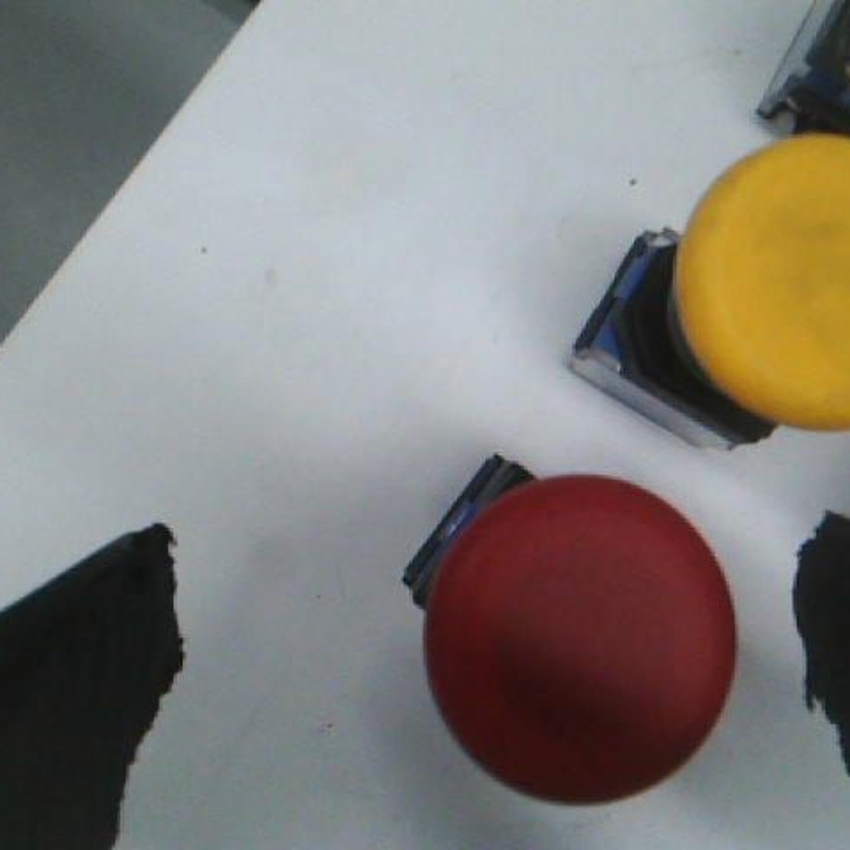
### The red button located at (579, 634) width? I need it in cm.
roughly 3.8 cm

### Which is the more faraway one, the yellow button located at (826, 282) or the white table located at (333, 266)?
the white table

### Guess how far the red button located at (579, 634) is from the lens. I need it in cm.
roughly 10.4 cm

